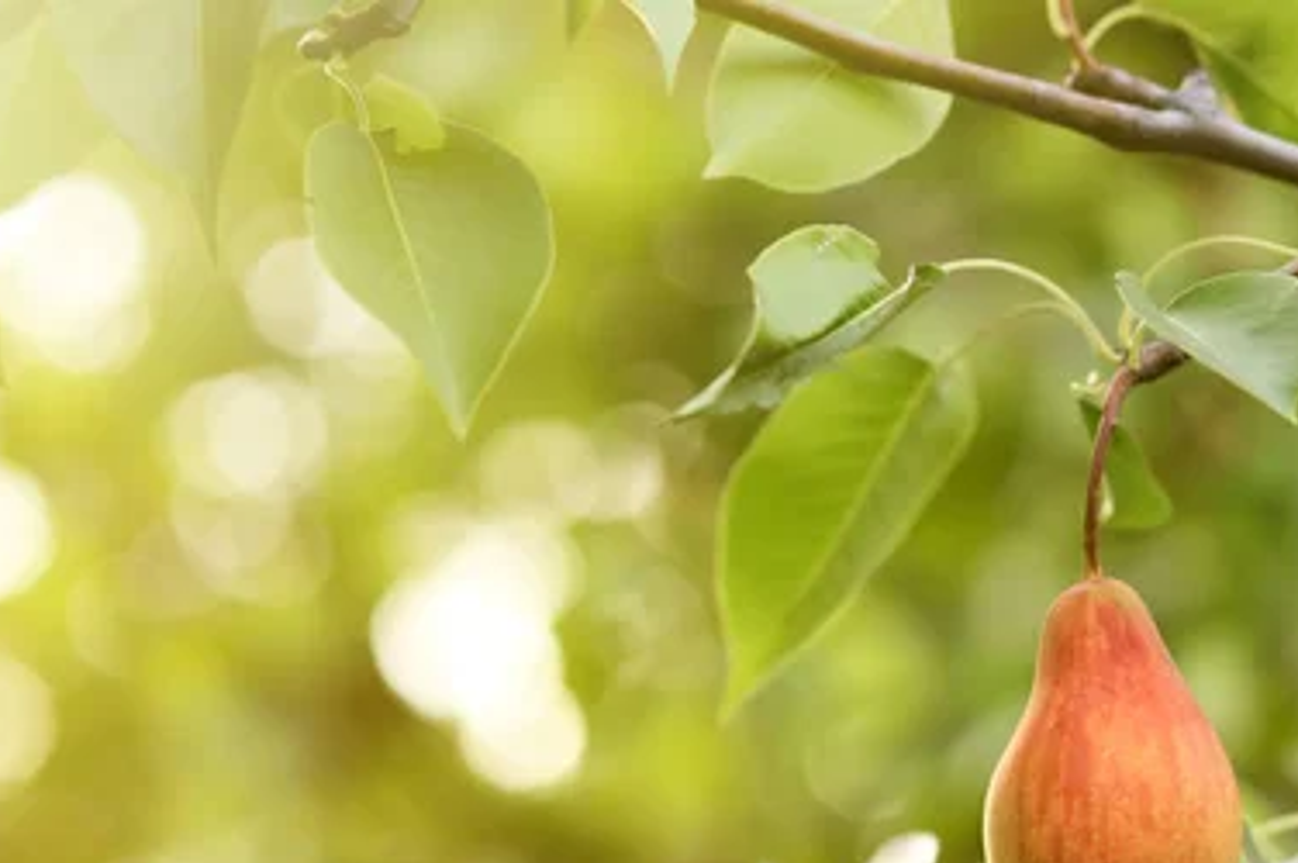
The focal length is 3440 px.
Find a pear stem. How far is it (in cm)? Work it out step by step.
Location: (1102, 460)
Opposite edges: (1089, 578), (1123, 367)
Apparent span = √((1123 − 1089)² + (578 − 367)²) = 214 px
Actual span ≈ 4.3 cm
Distance = focal length × actual span ÷ apparent span = 3440 × 4.3 ÷ 214 = 69.1 cm
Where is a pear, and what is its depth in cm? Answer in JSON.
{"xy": [1113, 799], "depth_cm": 71.5}
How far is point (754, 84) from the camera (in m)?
0.809
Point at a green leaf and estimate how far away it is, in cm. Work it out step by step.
Location: (830, 502)
Opposite edges: (726, 705), (923, 360)
Apparent span = √((923 − 726)² + (705 − 360)²) = 397 px
Actual span ≈ 9.8 cm
Distance = focal length × actual span ÷ apparent span = 3440 × 9.8 ÷ 397 = 84.9 cm
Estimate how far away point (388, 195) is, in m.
0.759
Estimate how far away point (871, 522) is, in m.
0.853
